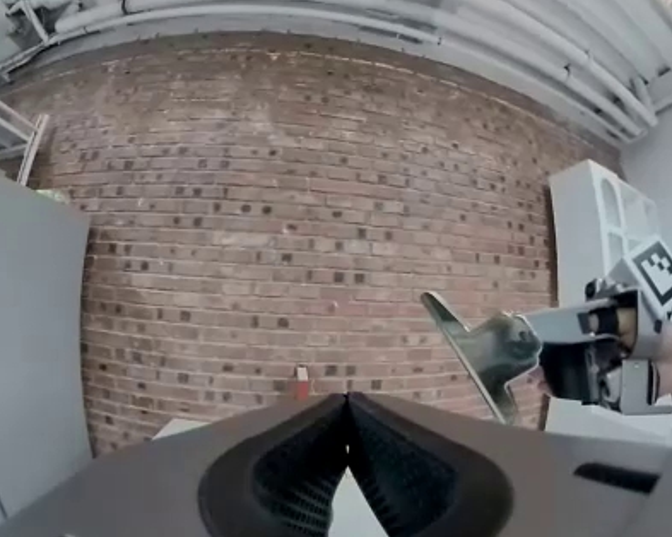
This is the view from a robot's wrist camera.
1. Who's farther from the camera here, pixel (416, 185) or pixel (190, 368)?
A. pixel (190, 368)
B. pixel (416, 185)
B
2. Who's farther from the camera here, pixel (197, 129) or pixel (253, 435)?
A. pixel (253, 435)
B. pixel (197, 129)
B
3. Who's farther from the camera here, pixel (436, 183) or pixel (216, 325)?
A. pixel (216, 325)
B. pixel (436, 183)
B
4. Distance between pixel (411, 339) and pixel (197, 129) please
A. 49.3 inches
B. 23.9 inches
A
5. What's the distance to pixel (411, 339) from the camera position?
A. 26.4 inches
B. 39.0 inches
B
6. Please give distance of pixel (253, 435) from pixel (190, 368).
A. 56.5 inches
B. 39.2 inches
B
